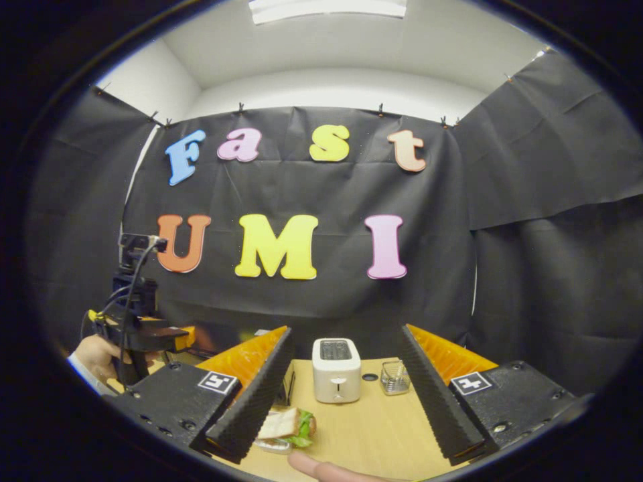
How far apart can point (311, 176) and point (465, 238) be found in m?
0.806

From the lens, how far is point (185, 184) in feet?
3.000

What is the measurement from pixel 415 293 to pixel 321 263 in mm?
437

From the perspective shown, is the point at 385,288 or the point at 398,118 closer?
the point at 385,288

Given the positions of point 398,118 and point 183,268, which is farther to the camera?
point 398,118

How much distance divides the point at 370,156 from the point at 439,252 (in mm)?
612

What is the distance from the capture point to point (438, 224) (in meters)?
0.883

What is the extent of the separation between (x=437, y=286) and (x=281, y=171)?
939 millimetres

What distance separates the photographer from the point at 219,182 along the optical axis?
3.076ft

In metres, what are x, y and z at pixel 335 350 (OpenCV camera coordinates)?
(0.036, 0.366, 0.555)

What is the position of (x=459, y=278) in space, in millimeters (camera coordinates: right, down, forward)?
(625, 195, 818)

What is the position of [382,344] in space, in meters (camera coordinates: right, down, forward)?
(0.258, 0.512, 0.804)

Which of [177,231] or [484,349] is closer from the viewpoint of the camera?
[484,349]

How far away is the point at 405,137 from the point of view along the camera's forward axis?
966mm

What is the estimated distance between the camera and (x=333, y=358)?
49.9 centimetres

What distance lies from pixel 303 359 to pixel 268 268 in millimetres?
479

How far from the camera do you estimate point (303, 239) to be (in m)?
0.901

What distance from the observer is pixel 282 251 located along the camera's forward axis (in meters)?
0.893

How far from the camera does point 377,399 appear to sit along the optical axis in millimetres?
425

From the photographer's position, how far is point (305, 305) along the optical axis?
0.845 m

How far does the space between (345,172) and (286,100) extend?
722 millimetres
